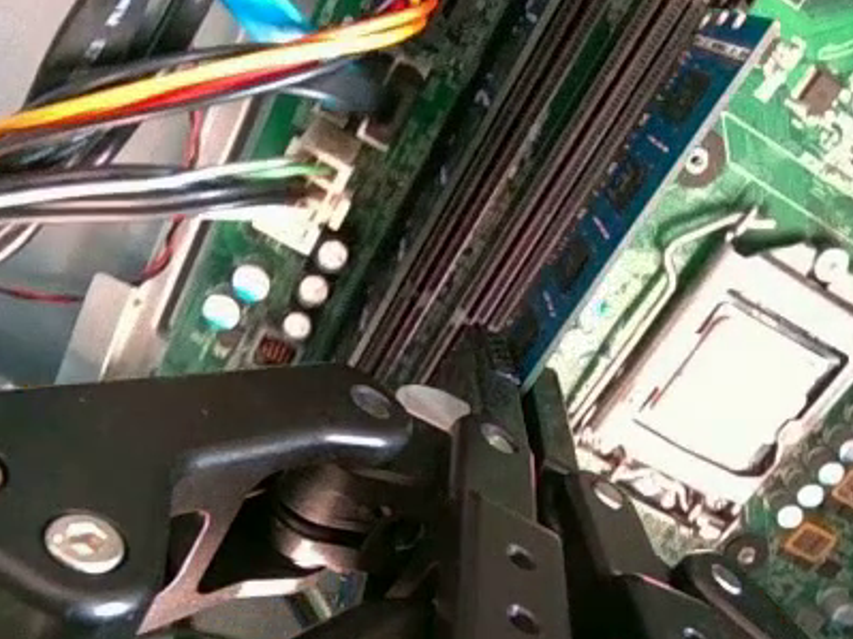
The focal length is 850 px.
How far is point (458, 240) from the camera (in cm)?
17.5
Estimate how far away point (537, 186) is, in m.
0.17
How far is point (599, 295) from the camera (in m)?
0.19
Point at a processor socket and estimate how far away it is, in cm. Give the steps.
Pixel: (727, 377)
Opposite edges: (654, 469), (813, 282)
Size in the image = √((813 − 654)² + (469 − 282)²) = 245 px
Physical size ≈ 5.5 cm
Depth = focal length × physical size / size in the image = 850 × 5.5 / 245 = 19.1 cm
